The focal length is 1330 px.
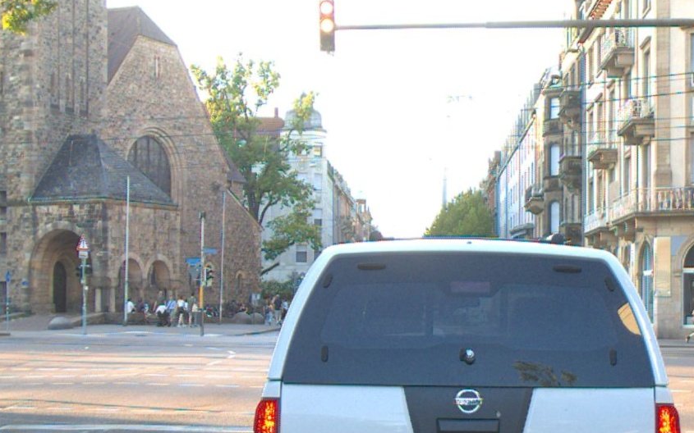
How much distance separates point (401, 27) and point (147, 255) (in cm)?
5885

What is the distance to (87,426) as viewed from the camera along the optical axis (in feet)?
50.9

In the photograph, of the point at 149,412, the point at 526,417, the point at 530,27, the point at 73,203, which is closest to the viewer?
the point at 526,417

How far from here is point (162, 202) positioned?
80805 millimetres

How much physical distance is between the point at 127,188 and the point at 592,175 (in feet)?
88.7

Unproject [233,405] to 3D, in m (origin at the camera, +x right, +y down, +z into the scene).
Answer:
(-1.53, 2.45, 18.14)

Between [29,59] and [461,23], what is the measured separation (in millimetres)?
61453

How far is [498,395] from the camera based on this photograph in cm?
522

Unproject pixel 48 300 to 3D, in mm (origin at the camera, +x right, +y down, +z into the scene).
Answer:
(-17353, 4729, 79533)

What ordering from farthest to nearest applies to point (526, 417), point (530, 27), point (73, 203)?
point (73, 203)
point (530, 27)
point (526, 417)

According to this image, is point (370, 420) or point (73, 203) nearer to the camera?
point (370, 420)

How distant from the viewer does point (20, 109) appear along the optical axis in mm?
79294

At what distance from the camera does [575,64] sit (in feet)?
258

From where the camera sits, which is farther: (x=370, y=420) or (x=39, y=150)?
(x=39, y=150)

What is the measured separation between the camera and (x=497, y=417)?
17.0 ft

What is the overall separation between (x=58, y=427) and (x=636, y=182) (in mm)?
43292

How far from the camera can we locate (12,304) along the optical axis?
214 ft

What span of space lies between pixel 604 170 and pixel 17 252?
34629 millimetres

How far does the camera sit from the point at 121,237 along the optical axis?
76.9m

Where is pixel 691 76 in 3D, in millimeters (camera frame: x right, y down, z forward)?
(13243, -5188, 50478)

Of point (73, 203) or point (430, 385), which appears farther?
point (73, 203)

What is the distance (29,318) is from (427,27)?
5977cm

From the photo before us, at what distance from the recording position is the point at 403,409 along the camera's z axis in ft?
17.2
